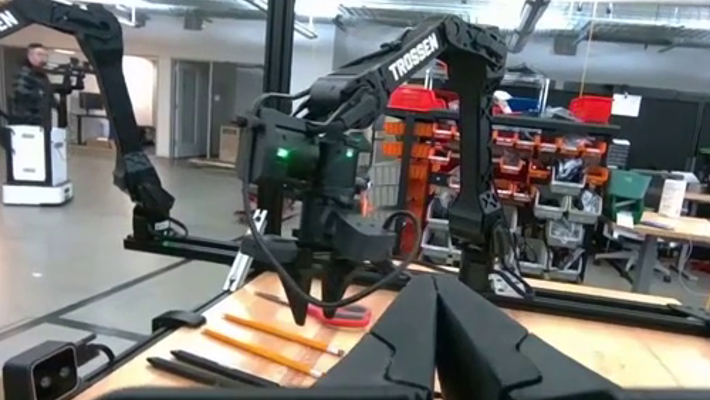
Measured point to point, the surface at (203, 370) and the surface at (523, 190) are 6 feet apart.
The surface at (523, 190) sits 7 feet from the camera.
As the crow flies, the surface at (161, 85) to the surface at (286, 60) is 15 feet.
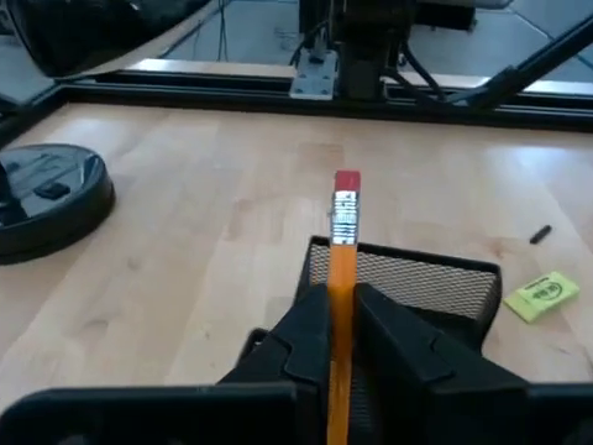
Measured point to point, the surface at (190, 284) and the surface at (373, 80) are 1 foot apart.
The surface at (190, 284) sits 1 foot from the camera.
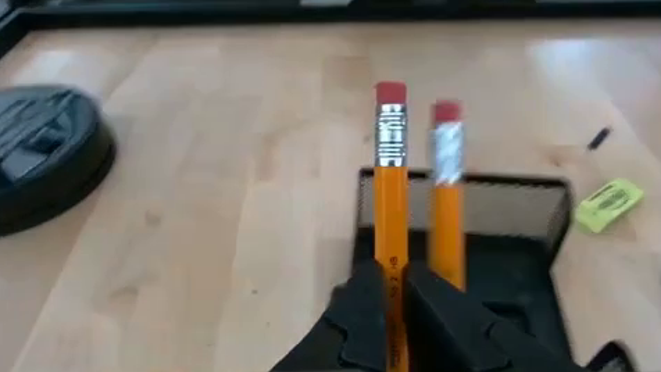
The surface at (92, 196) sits 1 foot from the camera.
